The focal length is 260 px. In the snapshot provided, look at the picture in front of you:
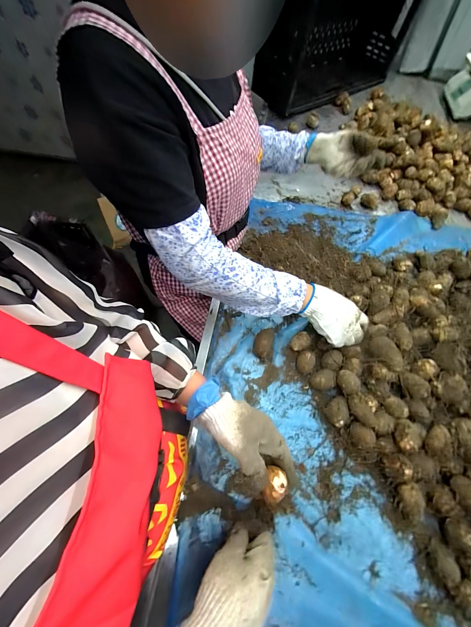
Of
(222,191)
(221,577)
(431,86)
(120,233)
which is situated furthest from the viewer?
(431,86)

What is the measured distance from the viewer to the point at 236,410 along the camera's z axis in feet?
1.148

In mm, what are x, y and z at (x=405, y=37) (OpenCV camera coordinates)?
(707, -1155, 1046)

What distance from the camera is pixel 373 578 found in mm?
408

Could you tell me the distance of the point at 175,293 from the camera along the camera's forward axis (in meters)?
0.611

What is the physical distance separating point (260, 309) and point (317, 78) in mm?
1334

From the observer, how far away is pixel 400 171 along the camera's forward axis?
787mm

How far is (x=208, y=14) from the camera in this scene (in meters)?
0.546

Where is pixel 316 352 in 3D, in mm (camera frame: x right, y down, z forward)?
(169, 80, 550)

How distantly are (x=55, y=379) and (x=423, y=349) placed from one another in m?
0.609

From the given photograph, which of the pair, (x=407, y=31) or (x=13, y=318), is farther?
(x=407, y=31)

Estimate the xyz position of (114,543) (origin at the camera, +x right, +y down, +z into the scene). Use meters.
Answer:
(-0.094, 0.176, 0.204)

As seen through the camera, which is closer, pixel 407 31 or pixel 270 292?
pixel 270 292

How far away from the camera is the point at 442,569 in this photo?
1.279ft

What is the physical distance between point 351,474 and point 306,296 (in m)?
0.319

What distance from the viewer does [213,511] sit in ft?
1.425

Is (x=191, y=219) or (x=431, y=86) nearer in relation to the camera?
(x=191, y=219)

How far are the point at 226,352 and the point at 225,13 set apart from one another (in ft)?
2.401

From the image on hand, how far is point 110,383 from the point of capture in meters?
0.241

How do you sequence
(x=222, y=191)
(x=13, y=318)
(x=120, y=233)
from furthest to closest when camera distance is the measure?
1. (x=120, y=233)
2. (x=222, y=191)
3. (x=13, y=318)

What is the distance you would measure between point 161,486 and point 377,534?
1.173 feet

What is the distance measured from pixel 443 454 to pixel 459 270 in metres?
0.414

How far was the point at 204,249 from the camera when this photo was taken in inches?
15.69
